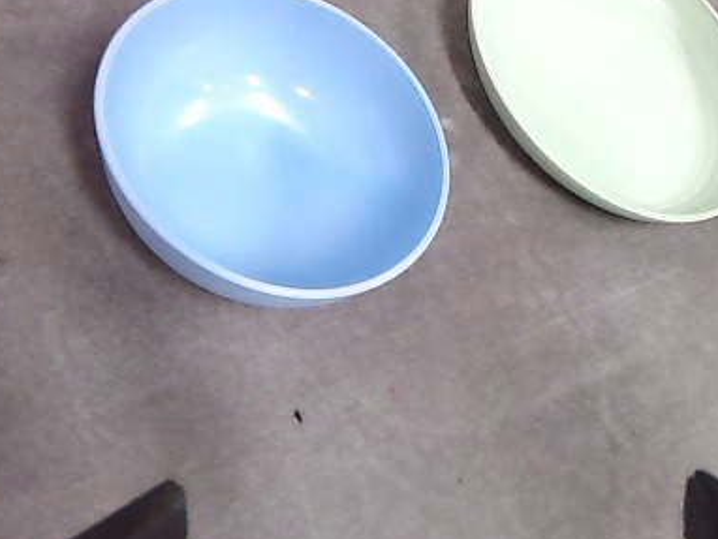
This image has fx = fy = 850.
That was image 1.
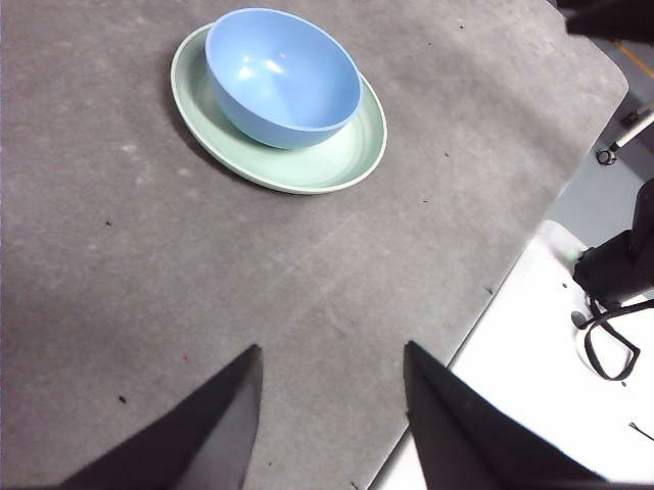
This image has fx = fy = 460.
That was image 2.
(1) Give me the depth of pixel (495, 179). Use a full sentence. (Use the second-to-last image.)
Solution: Measured from the camera, pixel (495, 179) is 43.4 centimetres away.
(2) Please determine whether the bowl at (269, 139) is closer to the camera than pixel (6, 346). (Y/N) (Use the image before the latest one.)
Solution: N.
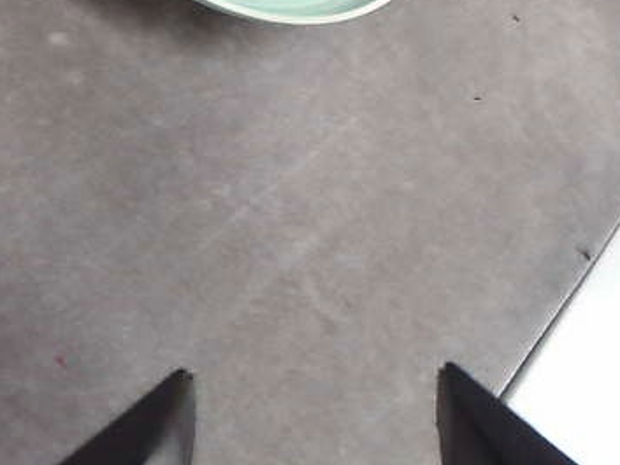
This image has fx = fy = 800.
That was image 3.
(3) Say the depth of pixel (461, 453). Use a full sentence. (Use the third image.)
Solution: The distance from the camera to pixel (461, 453) is 10.5 centimetres.
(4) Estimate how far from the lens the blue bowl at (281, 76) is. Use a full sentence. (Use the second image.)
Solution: Relative to the camera, the blue bowl at (281, 76) sits at a depth of 44.9 centimetres.
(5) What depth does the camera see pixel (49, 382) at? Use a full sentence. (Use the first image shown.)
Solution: Pixel (49, 382) appears at a camera distance of 31.3 centimetres.
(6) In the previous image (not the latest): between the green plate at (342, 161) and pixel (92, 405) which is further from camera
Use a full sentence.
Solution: From the camera's viewpoint, the farther of the green plate at (342, 161) and pixel (92, 405) is the green plate at (342, 161).
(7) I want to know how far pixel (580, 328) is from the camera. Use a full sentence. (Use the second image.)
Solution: The distance between the camera and pixel (580, 328) comes out to 46.0 centimetres.
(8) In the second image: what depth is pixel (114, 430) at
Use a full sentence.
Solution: The distance between the lens and pixel (114, 430) is 27.1 centimetres.
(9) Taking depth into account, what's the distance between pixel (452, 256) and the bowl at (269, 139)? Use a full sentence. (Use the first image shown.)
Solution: Pixel (452, 256) and the bowl at (269, 139) sit about 10.0 centimetres from each other.
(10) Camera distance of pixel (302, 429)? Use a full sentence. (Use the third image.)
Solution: The camera sees pixel (302, 429) at a depth of 33.3 centimetres.
